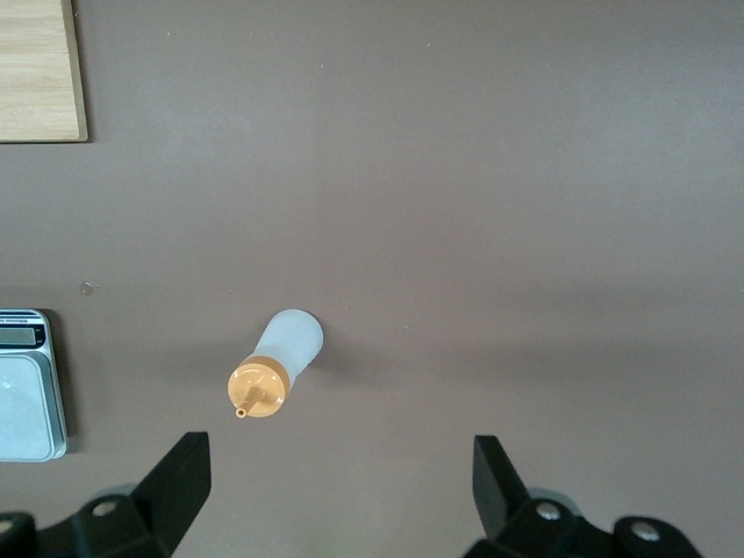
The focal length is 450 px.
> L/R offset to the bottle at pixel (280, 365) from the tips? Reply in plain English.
Seen from the wrist camera, the bottle at pixel (280, 365) is offset from the fingertips by 7.4 centimetres left.
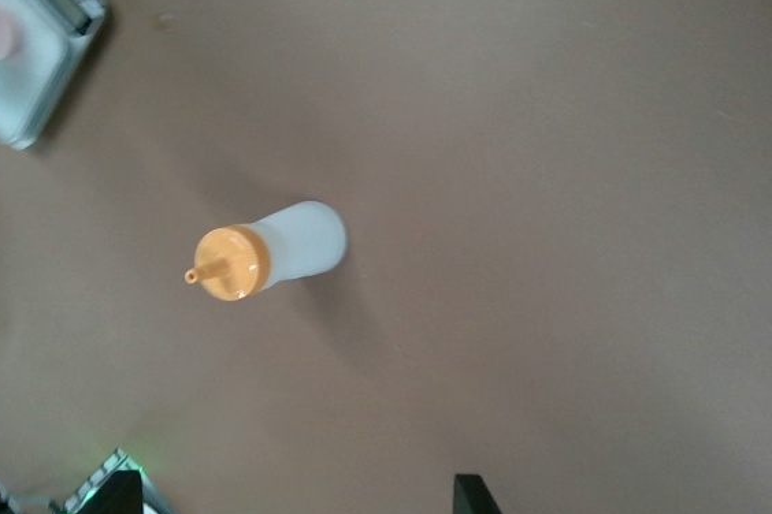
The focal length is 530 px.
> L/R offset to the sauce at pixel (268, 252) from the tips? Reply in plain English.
Seen from the wrist camera, the sauce at pixel (268, 252) is offset from the fingertips by 3.7 centimetres left.
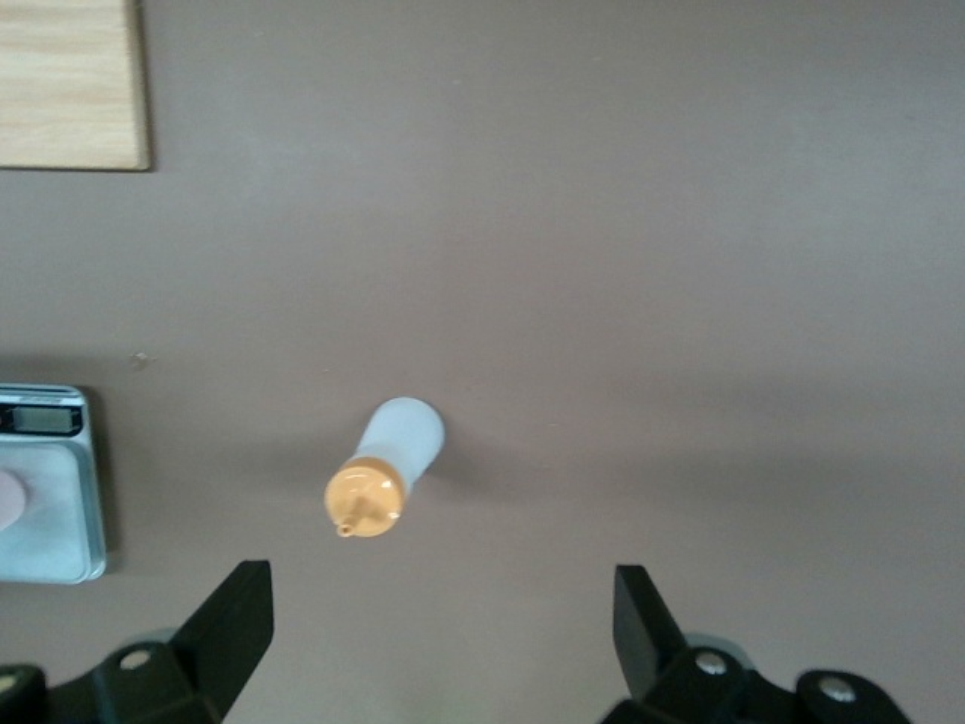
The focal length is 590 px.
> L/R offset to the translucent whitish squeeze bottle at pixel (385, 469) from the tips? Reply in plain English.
Seen from the wrist camera, the translucent whitish squeeze bottle at pixel (385, 469) is offset from the fingertips by 5.7 centimetres left.
